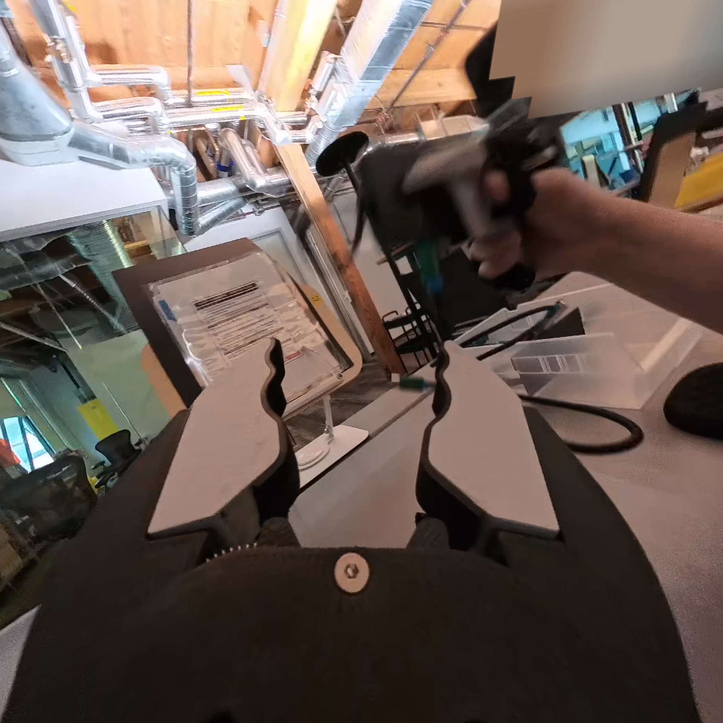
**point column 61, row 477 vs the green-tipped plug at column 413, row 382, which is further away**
Point column 61, row 477.

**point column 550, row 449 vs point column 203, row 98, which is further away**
Point column 203, row 98.

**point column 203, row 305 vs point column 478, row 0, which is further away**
Point column 478, row 0.

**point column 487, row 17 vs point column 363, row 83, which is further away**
Point column 487, row 17.

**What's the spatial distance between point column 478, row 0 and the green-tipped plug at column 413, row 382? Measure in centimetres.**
512 centimeters.

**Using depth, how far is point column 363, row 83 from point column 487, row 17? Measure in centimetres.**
280 centimeters.

